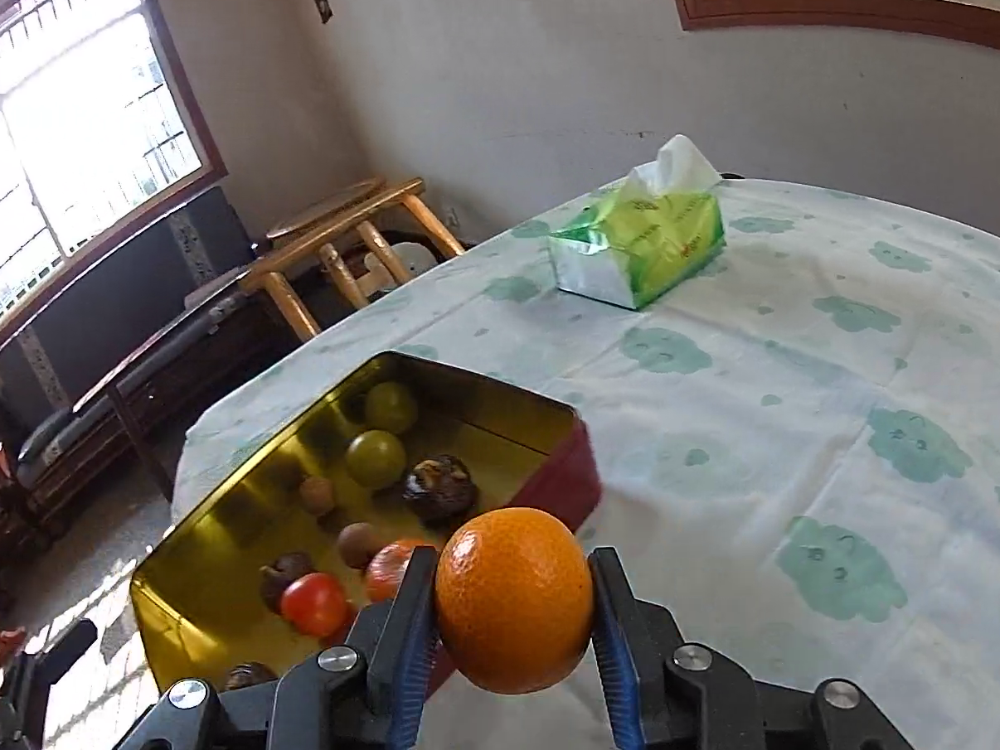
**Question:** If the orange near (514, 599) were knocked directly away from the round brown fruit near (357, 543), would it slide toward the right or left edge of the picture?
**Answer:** Right.

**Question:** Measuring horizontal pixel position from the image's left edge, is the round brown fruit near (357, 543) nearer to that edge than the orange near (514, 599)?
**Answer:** Yes.

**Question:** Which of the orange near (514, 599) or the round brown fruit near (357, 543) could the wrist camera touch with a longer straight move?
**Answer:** The round brown fruit.

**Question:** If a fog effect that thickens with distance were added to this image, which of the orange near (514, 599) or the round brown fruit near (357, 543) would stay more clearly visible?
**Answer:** The orange.

